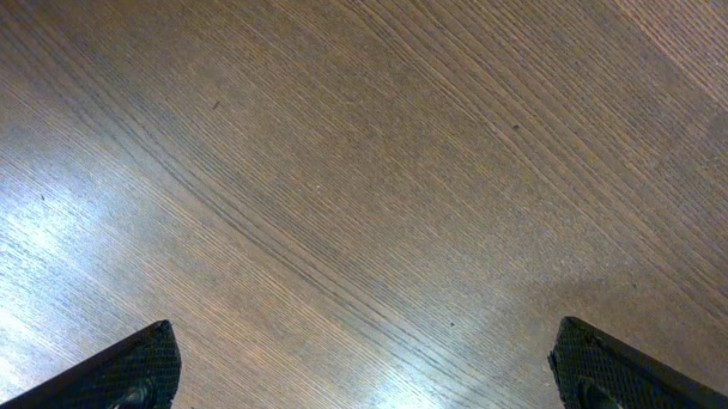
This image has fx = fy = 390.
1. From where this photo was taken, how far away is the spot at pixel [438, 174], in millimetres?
260
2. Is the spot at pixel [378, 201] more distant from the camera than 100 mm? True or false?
True.
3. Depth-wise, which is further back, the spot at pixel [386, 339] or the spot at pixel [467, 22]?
spot at pixel [386, 339]
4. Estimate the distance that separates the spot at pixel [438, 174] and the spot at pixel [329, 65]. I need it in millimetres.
100
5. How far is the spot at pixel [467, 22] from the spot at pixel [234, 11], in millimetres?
147
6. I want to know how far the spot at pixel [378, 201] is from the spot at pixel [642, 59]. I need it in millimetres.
187
